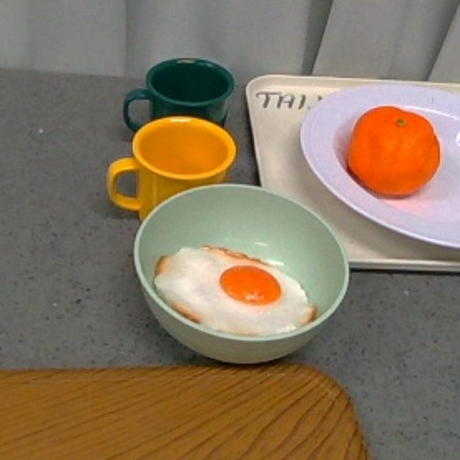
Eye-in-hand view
open gripper how much for the orange at (394, 150)? Tell me briefly.
2.8 inches or so.
Tell me the distance from the viewpoint to the orange at (394, 150). Answer in a sentence.
The orange at (394, 150) sits about 20.8 inches away.
